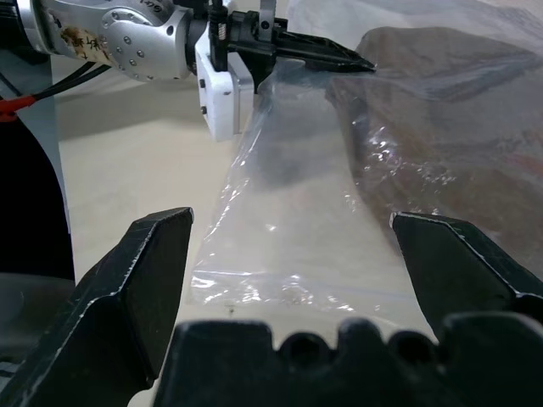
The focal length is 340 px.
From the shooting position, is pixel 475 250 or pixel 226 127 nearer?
pixel 475 250

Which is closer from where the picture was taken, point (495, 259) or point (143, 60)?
point (495, 259)

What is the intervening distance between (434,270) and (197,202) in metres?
0.178

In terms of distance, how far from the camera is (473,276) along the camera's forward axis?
66 mm

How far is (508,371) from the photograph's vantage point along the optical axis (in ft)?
0.150

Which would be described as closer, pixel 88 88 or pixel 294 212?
pixel 294 212

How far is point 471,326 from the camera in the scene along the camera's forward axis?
5.2cm

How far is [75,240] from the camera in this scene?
22.5 centimetres

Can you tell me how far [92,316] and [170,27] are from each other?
215 mm

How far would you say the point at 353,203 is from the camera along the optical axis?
20.7 centimetres

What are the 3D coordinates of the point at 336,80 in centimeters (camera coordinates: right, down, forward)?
(4.9, -8.7, 24.0)

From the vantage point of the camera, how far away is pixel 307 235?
8.20 inches

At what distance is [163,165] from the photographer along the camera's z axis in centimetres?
25.6

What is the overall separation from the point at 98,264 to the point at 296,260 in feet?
0.480

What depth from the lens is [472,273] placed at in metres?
0.067

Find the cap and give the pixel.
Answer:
[441, 127]

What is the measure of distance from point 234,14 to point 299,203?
129 millimetres

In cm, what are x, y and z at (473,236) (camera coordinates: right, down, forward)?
(4.4, 0.7, 7.0)
